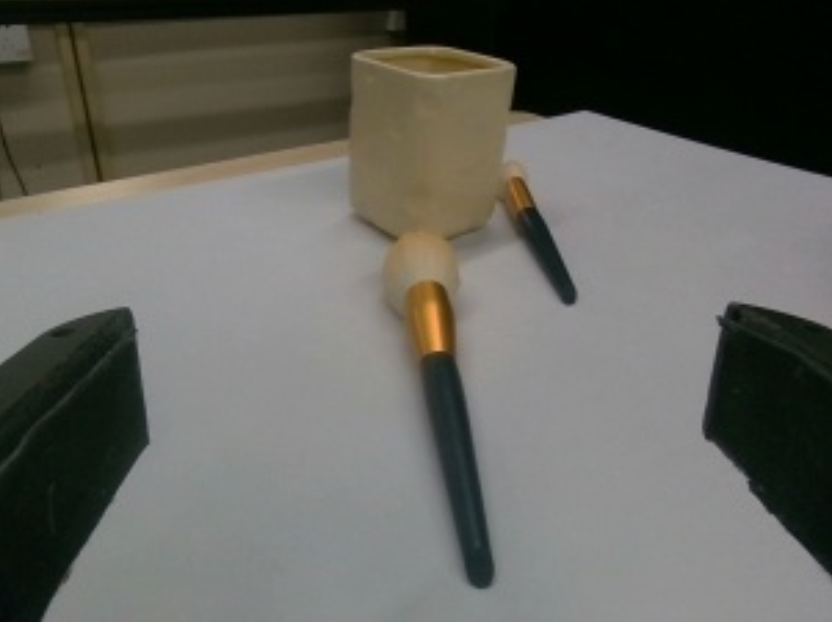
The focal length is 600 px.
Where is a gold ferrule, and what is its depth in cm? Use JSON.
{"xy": [427, 299], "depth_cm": 28.3}
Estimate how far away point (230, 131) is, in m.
1.663
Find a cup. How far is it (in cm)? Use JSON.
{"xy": [432, 89], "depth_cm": 33.1}
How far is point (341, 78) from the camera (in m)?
1.818
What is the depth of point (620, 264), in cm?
38.0
